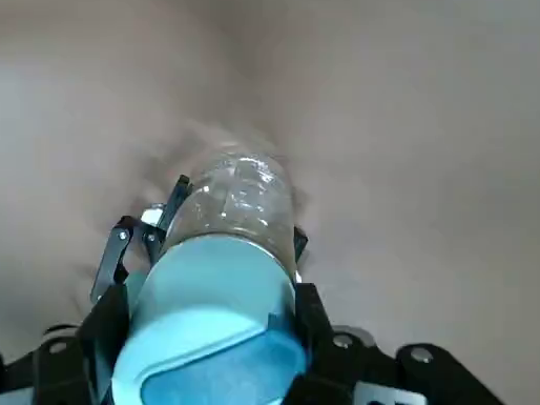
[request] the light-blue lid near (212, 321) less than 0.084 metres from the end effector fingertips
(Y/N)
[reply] Y
